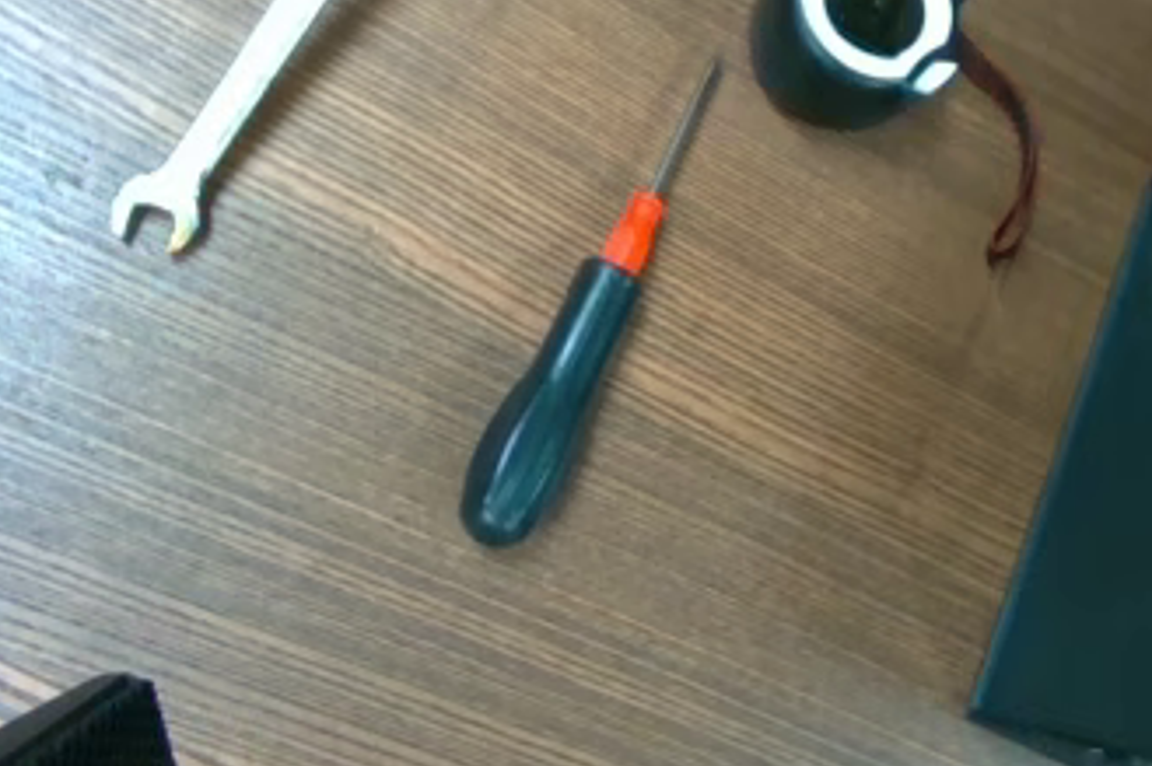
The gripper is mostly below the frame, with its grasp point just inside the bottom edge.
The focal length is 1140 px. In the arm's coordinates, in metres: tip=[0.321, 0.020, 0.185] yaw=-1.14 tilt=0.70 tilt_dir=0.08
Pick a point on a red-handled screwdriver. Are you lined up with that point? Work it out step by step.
Red-handled screwdriver: pixel (526, 449)
Where the gripper would land if it went straight down: (480, 608)
Error right in the image ≈ 0.008 m
Error up in the image ≈ 0.039 m
Image right, in the arm's axes = (cos(yaw), sin(yaw)) = (cos(-1.14), sin(-1.14)) = (0.418, -0.909)
Image up, in the arm's axes = (-sin(yaw), cos(yaw)) = (0.909, 0.418)
Move = error right × image right + error up × image up = 0.008 × (0.418, -0.909) + 0.039 × (0.909, 0.418) = (0.039, 0.009) m
Target = tip + move = (0.321, 0.020) + (0.039, 0.009) = (0.360, 0.029) m
Length of the move = √(0.039² + 0.009²) = 0.040 m
Lined up (within 0.02 m)? 0.040 ≥ 0.02, so no
